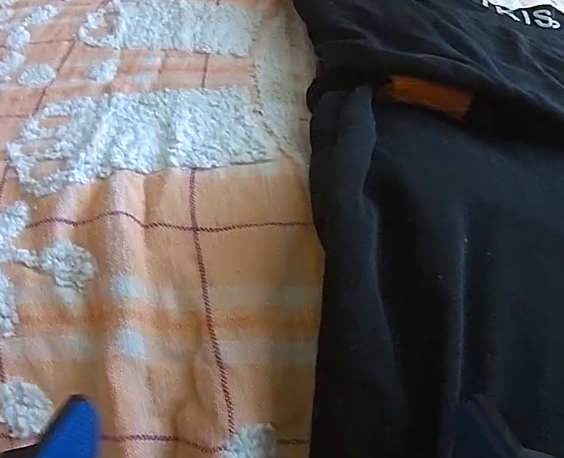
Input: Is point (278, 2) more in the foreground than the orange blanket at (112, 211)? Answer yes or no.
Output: No
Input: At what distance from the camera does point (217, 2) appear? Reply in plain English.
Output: 30.6cm or so.
